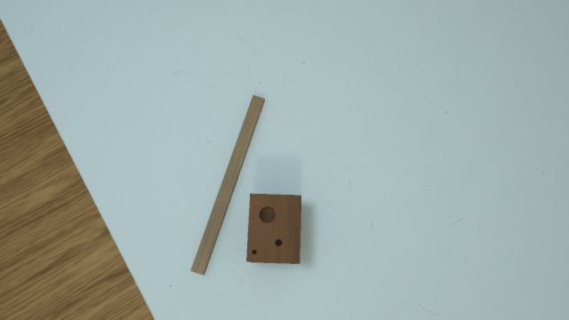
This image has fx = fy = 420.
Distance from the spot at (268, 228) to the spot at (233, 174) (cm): 9
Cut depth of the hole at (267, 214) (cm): 1
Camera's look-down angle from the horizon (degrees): 75
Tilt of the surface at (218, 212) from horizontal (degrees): 1
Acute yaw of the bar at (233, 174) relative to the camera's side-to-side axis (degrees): 73
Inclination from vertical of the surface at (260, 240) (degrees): 90
